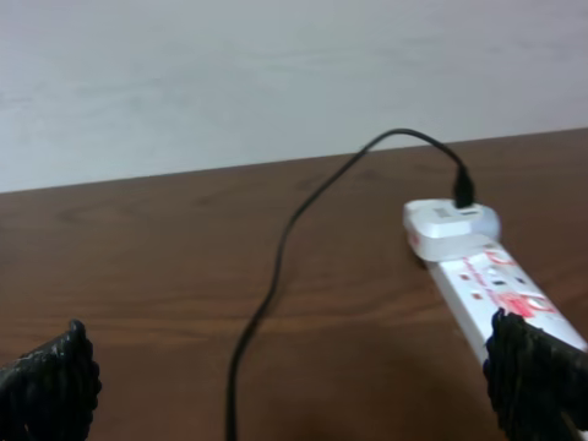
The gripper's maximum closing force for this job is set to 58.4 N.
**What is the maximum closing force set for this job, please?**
58.4 N

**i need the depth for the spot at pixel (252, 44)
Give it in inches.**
approximately 21.0 inches

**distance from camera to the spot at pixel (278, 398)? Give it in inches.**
approximately 10.7 inches

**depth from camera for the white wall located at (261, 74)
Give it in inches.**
approximately 21.7 inches

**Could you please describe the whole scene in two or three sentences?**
A black cable curves across a dark brown wooden surface and plugs into the rounded end of a long white device with reddish-pink markings. A plain, pale wall is behind the surface. Two black gripper fingers are visible at the lower left and lower right edges.

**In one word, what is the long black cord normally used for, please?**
Power

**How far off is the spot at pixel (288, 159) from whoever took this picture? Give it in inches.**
approximately 24.4 inches

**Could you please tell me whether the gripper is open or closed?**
It is open.

